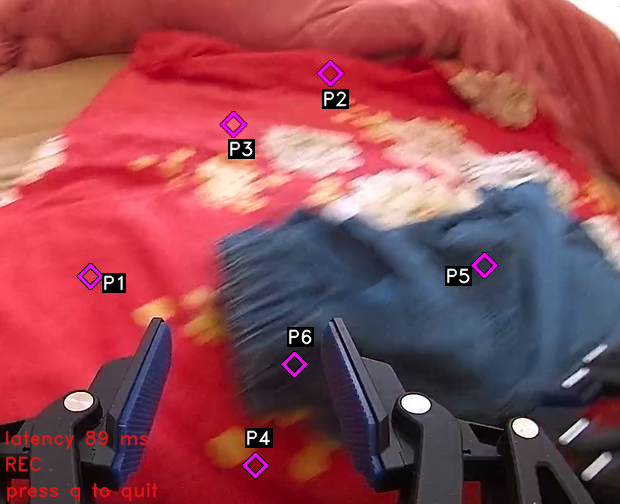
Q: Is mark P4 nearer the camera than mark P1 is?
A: yes
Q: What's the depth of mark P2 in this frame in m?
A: 0.596 meters
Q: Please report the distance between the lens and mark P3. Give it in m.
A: 0.439 meters
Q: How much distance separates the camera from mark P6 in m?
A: 0.188 meters
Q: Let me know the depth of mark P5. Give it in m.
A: 0.252 meters
